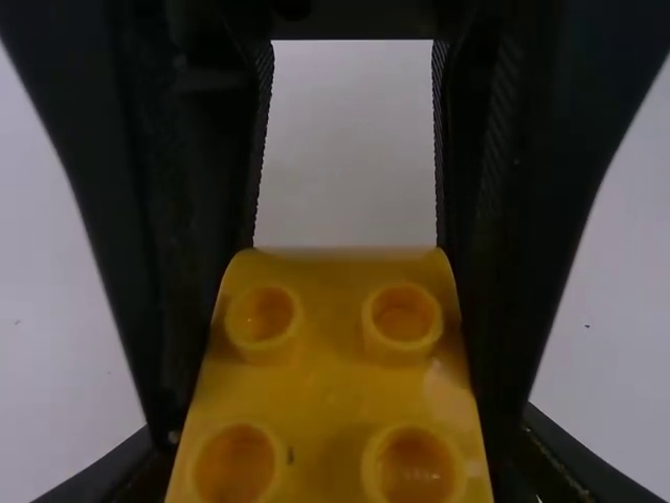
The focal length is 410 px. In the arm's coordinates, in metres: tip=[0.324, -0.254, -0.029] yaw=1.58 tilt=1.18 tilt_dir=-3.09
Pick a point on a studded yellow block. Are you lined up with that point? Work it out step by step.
Studded yellow block: pixel (336, 367)
Going straight down, the gripper lands at: (346, 403)
Error right in the picture ≈ 0.003 m
Error up in the picture ≈ -0.013 m (measured parallel to the ground, though from here the point appears above the landing spot)
Picture right, in the arm's axes = (cos(yaw), sin(yaw)) = (cos(1.58), sin(1.58)) = (-0.009, 1.000)
Picture up, in the arm's axes = (-sin(yaw), cos(yaw)) = (-1.000, -0.009)
Move = error right * picture right + error up * picture up = 0.003 * (-0.009, 1.000) + (-0.013) * (-1.000, -0.009) = (0.013, 0.003) m
New position = tip + move = (0.324, -0.254) + (0.013, 0.003) = (0.337, -0.251) m
Distance to move = sqrt(0.013^2 + 0.003^2) = 0.013 m
Lined up (within 0.02 m)? 0.013 < 0.02, so yes
